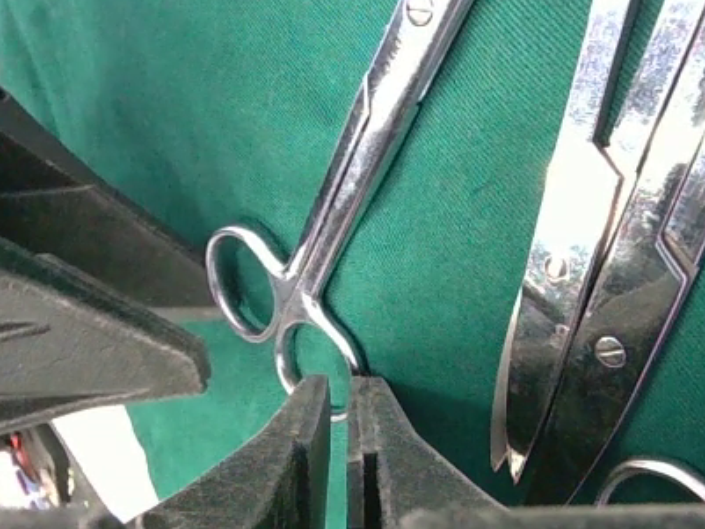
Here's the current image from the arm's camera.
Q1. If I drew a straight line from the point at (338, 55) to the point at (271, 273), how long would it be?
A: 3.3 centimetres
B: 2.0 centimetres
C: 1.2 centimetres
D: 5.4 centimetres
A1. D

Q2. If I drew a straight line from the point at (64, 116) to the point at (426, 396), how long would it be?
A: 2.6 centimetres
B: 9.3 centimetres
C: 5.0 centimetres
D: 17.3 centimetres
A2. D

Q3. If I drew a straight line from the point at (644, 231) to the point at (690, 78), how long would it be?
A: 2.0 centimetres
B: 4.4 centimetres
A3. A

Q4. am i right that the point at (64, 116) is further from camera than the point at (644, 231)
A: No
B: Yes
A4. B

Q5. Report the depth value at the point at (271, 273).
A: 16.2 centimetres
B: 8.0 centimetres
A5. A

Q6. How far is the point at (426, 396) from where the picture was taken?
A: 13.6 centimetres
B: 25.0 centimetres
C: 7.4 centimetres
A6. A

